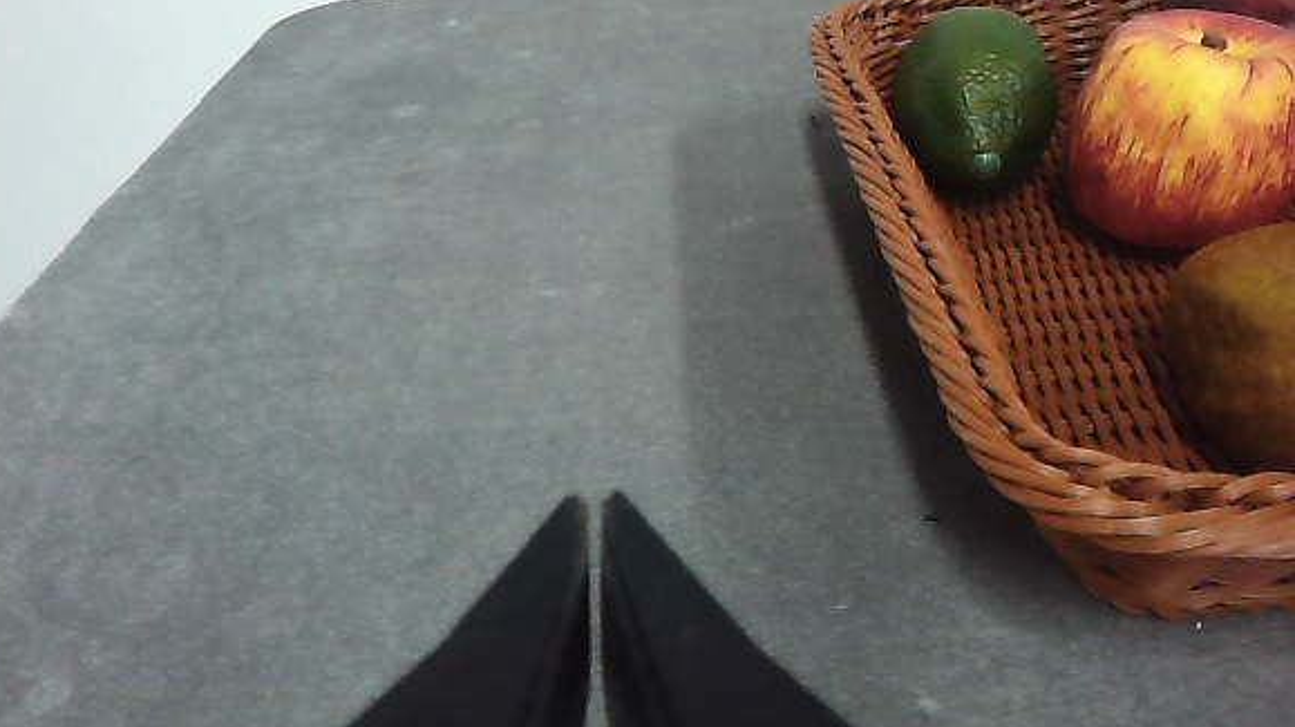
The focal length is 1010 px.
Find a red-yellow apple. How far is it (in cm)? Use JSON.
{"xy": [1190, 126], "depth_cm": 29.4}
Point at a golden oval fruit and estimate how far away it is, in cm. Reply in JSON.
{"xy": [1242, 334], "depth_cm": 24.3}
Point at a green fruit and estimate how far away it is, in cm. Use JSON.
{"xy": [971, 88], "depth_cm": 35.0}
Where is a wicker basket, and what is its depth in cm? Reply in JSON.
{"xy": [980, 350], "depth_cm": 23.0}
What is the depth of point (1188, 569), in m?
0.20
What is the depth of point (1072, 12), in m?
0.41
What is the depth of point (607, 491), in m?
0.29
